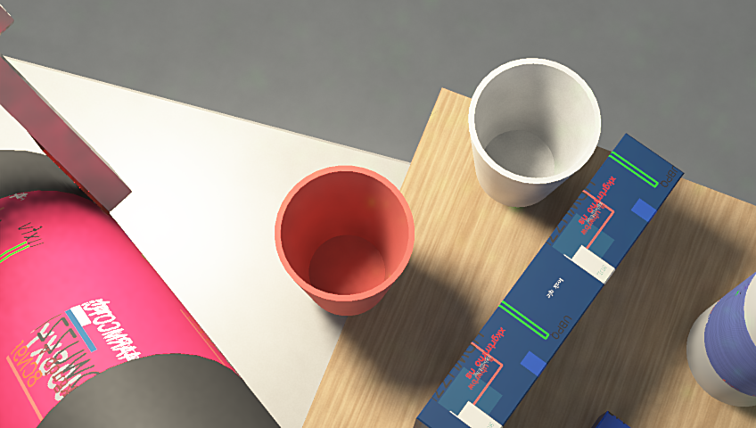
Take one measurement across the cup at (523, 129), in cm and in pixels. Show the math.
Physical size ≈ 7.4 cm
Edge pixels: (476, 170), (582, 80)
Size in the image = √((582 - 476)² + (170 - 80)²) = 139 px
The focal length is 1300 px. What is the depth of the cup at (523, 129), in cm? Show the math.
Distance from the camera = focal length · physical size / size in the image = 1300 · 7.4 / 139 = 69.2 cm
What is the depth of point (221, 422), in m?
0.336
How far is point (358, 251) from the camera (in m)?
0.738
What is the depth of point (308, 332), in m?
0.730
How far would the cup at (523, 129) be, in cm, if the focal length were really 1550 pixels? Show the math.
Distance from the camera = focal length · physical size / size in the image = 1550 · 7.4 / 139 = 82.5 cm
